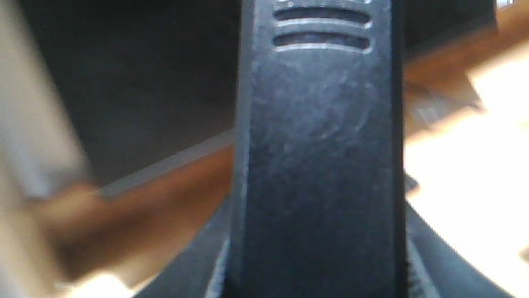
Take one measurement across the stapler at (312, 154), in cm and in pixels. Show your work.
Actual span ~ 2.9 cm
Endpoints: (236, 154), (402, 154)
Span in the image = 402 - 236 = 166 px
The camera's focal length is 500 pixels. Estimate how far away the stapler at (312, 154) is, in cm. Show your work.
Distance = focal length * actual span / span in the image = 500 * 2.9 / 166 = 8.7 cm
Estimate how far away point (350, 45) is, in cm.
9.2
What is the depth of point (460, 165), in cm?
68.3
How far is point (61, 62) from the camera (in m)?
0.417
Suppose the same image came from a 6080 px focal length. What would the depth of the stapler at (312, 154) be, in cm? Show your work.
Distance = focal length * actual span / span in the image = 6080 * 2.9 / 166 = 106.2 cm
